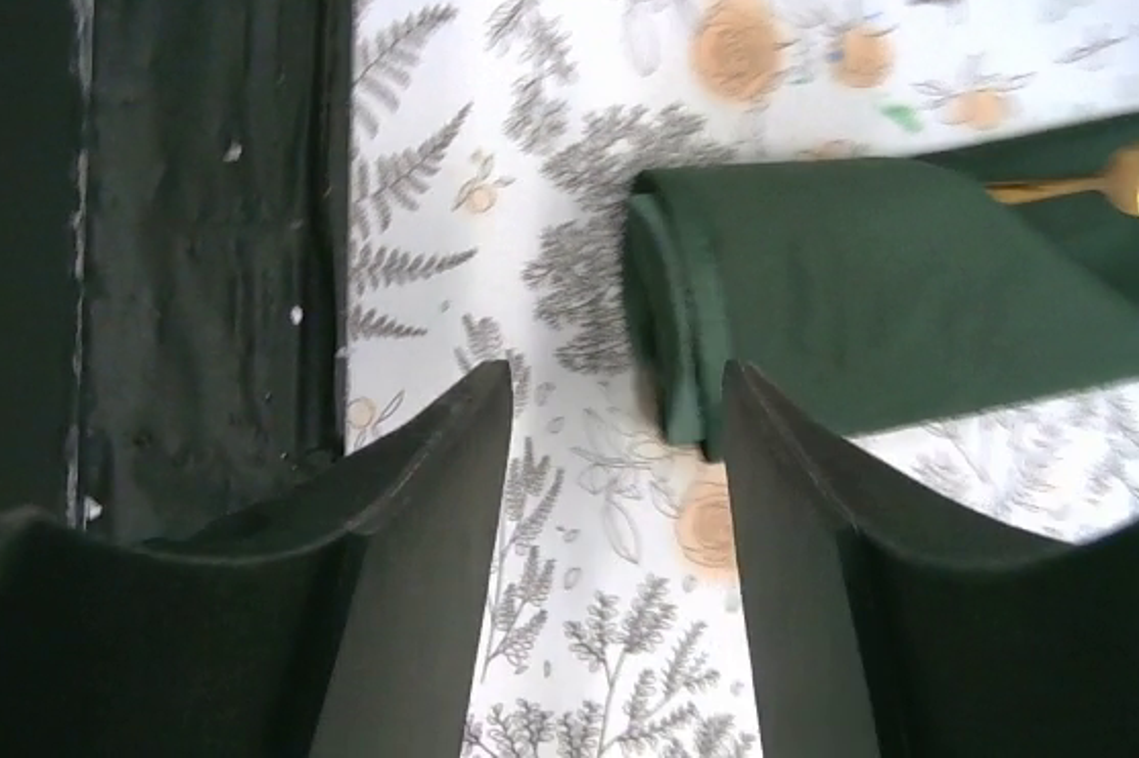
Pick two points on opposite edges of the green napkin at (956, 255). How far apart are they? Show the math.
True span: about 7.8 cm
Edge pixels: (943, 151), (976, 409)
Span in pixels = sqrt((976 - 943)^2 + (409 - 151)^2) = 260 px
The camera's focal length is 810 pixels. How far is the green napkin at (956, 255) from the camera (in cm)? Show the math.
Distance = focal length * true span / span in pixels = 810 * 7.8 / 260 = 24.3 cm
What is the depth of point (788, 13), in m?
0.248
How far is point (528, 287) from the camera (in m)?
0.242
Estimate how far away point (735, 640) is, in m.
0.252
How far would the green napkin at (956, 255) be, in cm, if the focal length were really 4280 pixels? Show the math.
Distance = focal length * true span / span in pixels = 4280 * 7.8 / 260 = 128.4 cm
